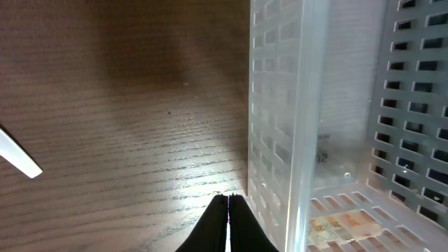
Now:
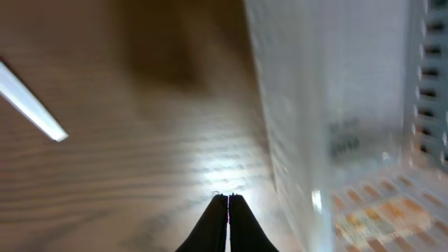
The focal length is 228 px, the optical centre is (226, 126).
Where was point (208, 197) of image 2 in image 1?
[188, 222]
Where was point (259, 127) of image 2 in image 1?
[233, 154]
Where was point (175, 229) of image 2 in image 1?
out of view
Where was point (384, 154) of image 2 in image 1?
[346, 172]
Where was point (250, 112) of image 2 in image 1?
[224, 141]
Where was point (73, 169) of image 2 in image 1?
[51, 205]
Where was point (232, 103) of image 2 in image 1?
[208, 134]
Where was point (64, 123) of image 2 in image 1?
[43, 160]
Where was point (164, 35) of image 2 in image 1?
[143, 76]
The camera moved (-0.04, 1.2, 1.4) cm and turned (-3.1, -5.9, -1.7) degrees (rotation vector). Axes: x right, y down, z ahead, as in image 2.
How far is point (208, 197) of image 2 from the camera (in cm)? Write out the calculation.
In image 1: (188, 222)
Lens distortion: small
With the camera's turn undone = (188, 222) rotated by (3.1, 5.9, 1.7) degrees = (210, 206)
Disparity in y = 206 - 197 = 9 px, too small to triangulate
Depth ~ 17.0 cm
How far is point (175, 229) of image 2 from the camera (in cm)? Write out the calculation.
In image 1: out of view, so can't triangulate
Depth ~ 17.5 cm
